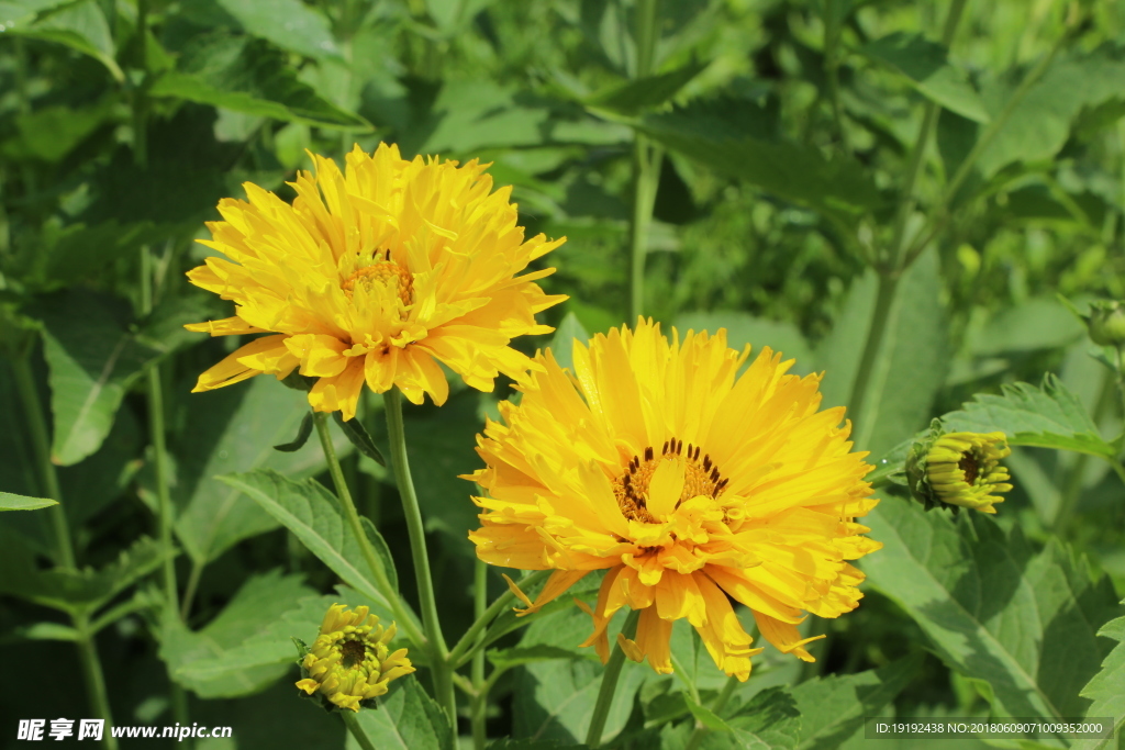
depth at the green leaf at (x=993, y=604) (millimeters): 344
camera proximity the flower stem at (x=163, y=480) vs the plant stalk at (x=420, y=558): plant stalk
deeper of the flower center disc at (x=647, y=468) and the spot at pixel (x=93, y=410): spot at pixel (x=93, y=410)
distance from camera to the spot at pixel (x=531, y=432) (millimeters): 258
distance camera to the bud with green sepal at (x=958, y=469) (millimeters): 270
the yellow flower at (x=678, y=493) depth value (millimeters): 260
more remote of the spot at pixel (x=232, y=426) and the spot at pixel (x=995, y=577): spot at pixel (x=232, y=426)
